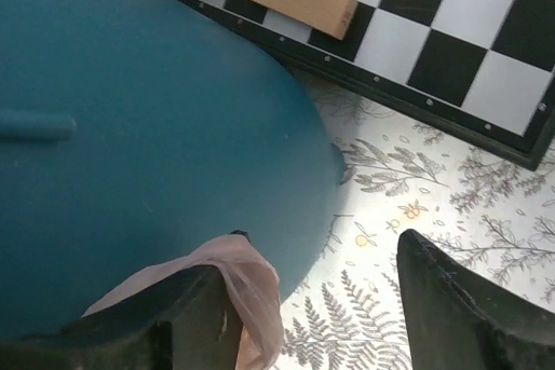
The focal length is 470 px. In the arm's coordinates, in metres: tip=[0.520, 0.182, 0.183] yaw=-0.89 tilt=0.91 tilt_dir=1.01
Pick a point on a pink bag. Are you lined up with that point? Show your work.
Pink bag: at (228, 252)
Where the gripper would land, going straight down: (428, 199)
Gap right in the picture ≈ -0.009 m
Gap up in the picture ≈ 0.001 m
Picture right, in the arm's axes = (cos(yaw), sin(yaw)) = (cos(-0.89), sin(-0.89)) = (0.629, -0.777)
Picture up, in the arm's axes = (-sin(yaw), cos(yaw)) = (0.777, 0.629)
Move = gap right × picture right + gap up × picture up = -0.009 × (0.629, -0.777) + 0.001 × (0.777, 0.629) = (-0.005, 0.008) m
New position = tip + move = (0.520, 0.182) + (-0.005, 0.008) = (0.515, 0.190) m
Length of the move = √((-0.005)² + 0.008²) = 0.009 m
Lined up (within 0.02 m)? 0.009 < 0.02, so yes
